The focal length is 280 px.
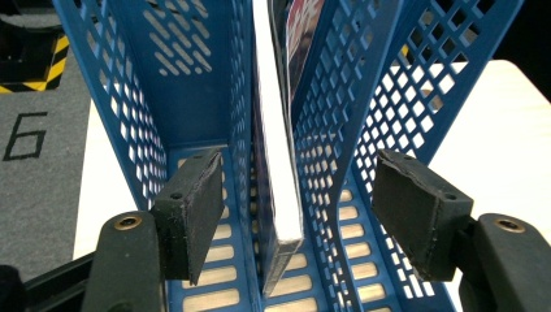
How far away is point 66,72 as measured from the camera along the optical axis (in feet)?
3.926

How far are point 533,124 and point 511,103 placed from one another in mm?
51

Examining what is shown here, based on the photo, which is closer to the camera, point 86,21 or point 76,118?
point 86,21

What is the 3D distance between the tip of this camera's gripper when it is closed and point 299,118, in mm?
239

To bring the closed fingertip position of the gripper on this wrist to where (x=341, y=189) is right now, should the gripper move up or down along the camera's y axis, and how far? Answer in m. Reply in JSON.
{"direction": "down", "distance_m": 0.022}

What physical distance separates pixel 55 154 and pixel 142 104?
101.2 centimetres

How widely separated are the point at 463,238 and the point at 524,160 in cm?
52.8

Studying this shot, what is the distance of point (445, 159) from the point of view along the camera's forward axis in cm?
43.7

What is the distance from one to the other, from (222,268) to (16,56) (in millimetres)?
1428

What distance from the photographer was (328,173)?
27.5cm

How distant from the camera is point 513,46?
48.68 inches

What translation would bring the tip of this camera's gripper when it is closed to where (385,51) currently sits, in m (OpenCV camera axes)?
(0.057, -0.071, 0.057)

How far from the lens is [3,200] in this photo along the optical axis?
90.6 cm

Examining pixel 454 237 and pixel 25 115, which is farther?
pixel 25 115

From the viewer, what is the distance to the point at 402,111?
47.9cm

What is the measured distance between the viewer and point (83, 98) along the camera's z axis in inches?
44.90

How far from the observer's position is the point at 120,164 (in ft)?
0.593

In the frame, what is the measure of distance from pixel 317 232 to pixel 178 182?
26.4cm

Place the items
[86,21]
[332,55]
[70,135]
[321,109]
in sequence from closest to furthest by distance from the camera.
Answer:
[86,21]
[332,55]
[321,109]
[70,135]

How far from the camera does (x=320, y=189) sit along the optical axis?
30.0cm

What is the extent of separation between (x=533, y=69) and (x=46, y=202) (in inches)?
74.80

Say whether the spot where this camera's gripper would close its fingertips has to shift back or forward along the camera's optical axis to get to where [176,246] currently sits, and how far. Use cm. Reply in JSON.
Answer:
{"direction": "back", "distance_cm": 4.1}

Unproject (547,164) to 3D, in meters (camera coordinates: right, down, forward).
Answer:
(0.446, 0.013, 0.459)

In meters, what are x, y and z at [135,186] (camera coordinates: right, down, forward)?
(-0.103, 0.022, 0.206)

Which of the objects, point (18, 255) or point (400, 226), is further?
point (18, 255)

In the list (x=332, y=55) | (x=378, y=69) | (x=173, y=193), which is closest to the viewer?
(x=173, y=193)

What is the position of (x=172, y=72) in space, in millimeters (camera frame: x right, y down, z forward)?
(-99, -80, 269)
